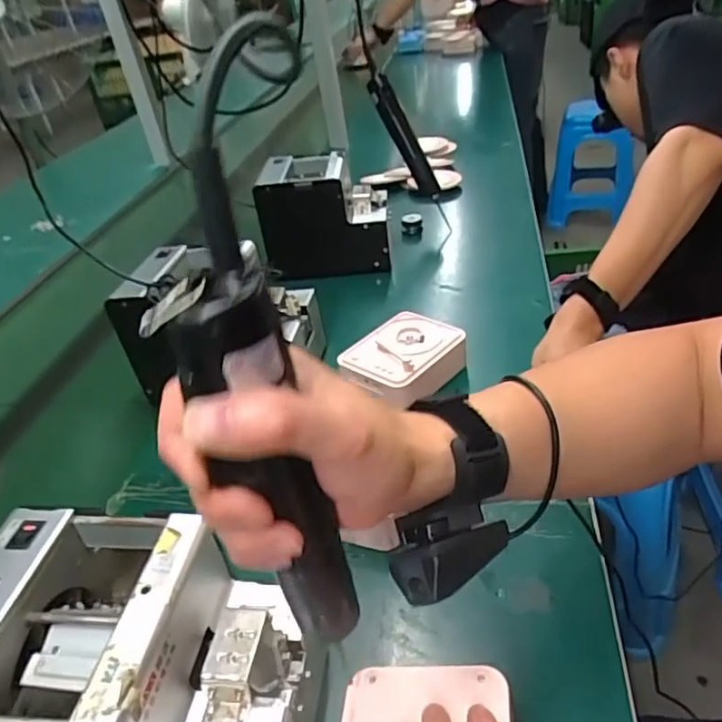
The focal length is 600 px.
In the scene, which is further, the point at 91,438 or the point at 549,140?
the point at 549,140

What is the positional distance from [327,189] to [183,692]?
2.200 ft

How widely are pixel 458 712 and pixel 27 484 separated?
0.565m

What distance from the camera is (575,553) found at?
18.14 inches

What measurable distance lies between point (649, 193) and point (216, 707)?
26.01 inches

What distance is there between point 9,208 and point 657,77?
1285mm

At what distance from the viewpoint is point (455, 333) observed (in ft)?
2.209

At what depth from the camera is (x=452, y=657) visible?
42.2 cm

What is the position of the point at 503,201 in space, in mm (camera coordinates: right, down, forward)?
(249, -275, 1051)

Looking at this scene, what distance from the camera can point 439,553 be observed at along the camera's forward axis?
0.281 metres

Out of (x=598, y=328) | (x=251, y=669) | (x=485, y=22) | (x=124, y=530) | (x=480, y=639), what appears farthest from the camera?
(x=485, y=22)

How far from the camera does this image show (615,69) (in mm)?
1069

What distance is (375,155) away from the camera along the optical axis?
1.456m

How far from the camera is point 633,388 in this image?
34.5cm

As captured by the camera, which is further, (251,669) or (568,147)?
(568,147)

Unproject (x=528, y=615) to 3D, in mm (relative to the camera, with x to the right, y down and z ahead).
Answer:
(126, 191, 439)

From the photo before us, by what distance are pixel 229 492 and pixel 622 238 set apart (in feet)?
1.920

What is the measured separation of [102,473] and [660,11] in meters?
1.076

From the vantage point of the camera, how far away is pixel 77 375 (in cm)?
74.9

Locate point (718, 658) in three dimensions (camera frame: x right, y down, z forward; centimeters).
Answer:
(65.9, 54.8, 104.9)

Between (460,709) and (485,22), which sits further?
(485,22)

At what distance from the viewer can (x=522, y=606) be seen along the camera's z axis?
44.3cm

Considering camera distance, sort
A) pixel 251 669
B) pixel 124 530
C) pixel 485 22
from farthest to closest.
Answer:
pixel 485 22, pixel 124 530, pixel 251 669
